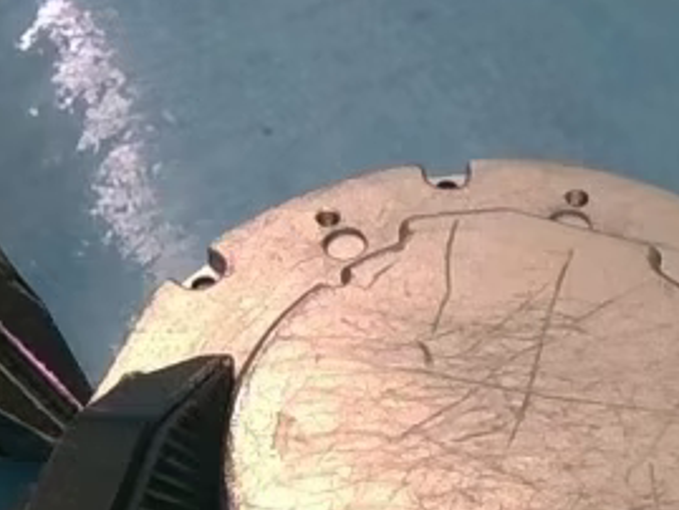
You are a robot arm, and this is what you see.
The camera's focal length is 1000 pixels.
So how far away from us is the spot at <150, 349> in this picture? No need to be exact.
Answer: Close to 10 centimeters.
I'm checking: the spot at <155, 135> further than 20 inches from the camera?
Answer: No.
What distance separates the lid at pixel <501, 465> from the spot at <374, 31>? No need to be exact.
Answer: It comes to 16 centimeters.
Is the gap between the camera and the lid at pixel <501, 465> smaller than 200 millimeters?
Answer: Yes.
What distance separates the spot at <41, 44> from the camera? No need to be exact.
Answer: It's 25 centimeters away.
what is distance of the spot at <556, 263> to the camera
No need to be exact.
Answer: About 11 centimeters.
